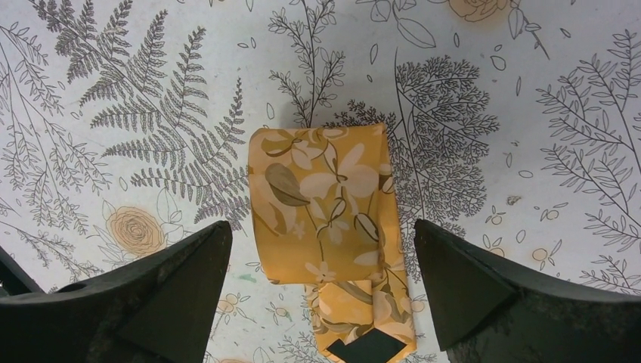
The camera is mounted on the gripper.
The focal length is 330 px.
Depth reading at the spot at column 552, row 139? 160 millimeters
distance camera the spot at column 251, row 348 254 millimeters
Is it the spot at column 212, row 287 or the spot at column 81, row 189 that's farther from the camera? the spot at column 81, row 189
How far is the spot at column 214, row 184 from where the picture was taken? 195 millimeters
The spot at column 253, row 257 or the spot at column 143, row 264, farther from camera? the spot at column 253, row 257
